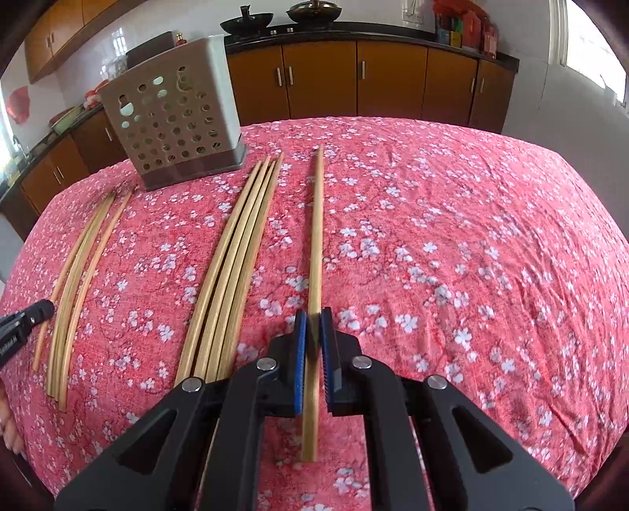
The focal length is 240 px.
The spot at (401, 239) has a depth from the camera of 16 centimetres.
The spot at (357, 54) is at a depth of 91 centimetres.
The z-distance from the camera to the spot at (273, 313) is 13 centimetres.
